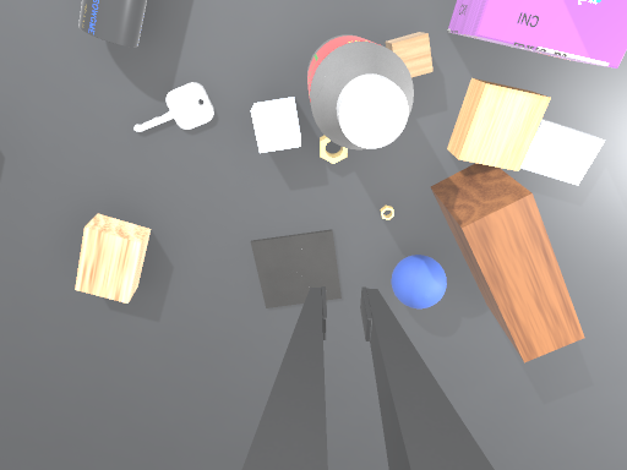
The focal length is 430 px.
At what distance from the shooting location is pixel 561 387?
1.429ft

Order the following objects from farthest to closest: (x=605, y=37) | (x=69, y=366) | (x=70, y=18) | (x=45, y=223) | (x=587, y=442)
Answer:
(x=587, y=442)
(x=69, y=366)
(x=45, y=223)
(x=70, y=18)
(x=605, y=37)

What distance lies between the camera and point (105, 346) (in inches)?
15.44

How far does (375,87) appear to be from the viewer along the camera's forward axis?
181 mm

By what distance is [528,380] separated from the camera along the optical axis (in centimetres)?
42.9

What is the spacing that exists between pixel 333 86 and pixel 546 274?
19.3 cm

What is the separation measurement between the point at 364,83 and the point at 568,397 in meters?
0.42

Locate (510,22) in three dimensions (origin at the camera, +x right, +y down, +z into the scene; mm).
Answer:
(106, -115, 235)

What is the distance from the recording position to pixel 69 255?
348 mm

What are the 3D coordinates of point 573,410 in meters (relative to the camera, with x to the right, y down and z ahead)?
(0.271, 0.183, 0.452)

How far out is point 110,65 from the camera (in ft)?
0.94

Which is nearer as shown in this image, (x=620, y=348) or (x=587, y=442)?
(x=620, y=348)

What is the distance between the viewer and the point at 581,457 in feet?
1.60

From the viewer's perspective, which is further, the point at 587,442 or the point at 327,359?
the point at 587,442

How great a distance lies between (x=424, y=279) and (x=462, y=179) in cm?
7.9

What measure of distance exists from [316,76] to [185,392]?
33.5 centimetres

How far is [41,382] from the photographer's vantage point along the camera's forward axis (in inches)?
16.11
